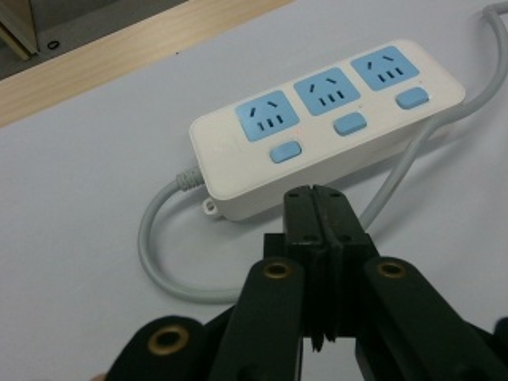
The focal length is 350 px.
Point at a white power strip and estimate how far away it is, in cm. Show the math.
Position in the image: (326, 119)
Edge pixels: (201, 176), (452, 75)
Apparent span = sqrt((452 - 201)^2 + (176 - 75)^2) = 271 px
Actual span ≈ 16.5 cm
Depth = focal length * actual span / apparent span = 350 * 16.5 / 271 = 21.3 cm
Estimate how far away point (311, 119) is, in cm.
21.0
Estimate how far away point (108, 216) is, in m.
0.234
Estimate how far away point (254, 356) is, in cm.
5.1
